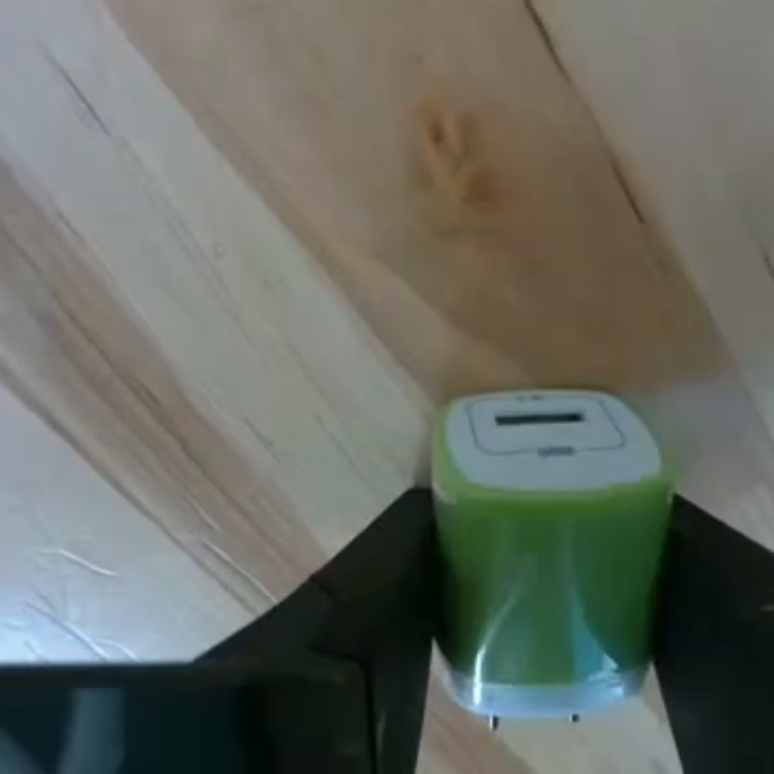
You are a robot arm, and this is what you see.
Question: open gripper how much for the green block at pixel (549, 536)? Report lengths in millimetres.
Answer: About 27 mm

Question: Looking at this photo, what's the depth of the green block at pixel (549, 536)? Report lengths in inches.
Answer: About 3.2 in

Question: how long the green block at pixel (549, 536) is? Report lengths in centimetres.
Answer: About 4.3 cm

